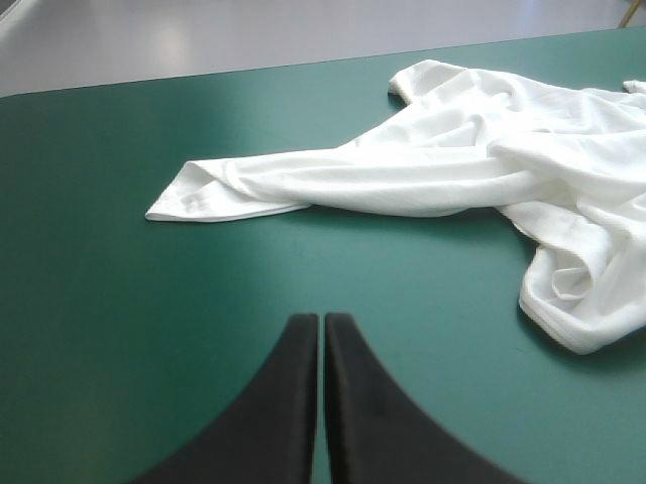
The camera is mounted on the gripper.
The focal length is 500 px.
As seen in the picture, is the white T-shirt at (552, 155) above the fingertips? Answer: Yes.
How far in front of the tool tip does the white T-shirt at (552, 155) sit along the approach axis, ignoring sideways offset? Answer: Approx. 0.29 metres.
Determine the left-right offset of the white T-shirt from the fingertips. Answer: Just about 0.19 metres right.
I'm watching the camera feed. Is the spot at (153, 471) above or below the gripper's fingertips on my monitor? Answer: The spot at (153, 471) appears below the gripper's fingertips in the photo.
